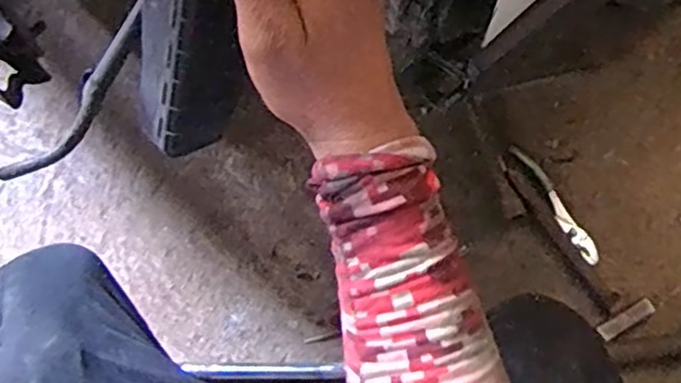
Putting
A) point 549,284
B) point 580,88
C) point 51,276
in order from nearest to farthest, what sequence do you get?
point 51,276, point 549,284, point 580,88

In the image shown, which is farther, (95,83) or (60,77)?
(60,77)

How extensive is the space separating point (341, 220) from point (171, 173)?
0.753 meters

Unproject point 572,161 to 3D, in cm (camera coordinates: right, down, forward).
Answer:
(33.7, -4.4, 100.1)

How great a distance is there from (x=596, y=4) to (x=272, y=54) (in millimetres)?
864

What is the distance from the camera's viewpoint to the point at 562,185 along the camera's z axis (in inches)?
38.80

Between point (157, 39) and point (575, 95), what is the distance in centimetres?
85.2

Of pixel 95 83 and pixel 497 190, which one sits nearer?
pixel 95 83

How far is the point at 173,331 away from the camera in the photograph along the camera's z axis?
0.920 meters

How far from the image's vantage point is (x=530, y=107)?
103.8 centimetres

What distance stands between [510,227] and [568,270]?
96 millimetres

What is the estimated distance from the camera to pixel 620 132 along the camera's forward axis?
1027 mm

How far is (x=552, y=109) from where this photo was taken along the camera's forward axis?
1041 mm

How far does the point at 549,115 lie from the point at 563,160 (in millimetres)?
78

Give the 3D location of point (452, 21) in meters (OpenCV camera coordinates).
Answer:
(0.098, -0.149, 0.605)

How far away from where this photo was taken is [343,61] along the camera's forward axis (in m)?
0.294

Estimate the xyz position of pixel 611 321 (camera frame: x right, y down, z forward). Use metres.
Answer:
(0.350, 0.167, 0.888)

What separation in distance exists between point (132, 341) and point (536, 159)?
638 millimetres

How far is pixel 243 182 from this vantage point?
1.017 meters

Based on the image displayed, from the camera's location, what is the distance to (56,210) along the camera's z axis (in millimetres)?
1012

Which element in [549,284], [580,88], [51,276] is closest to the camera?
[51,276]

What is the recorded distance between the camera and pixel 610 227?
0.960 m

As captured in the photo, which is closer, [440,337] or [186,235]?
[440,337]
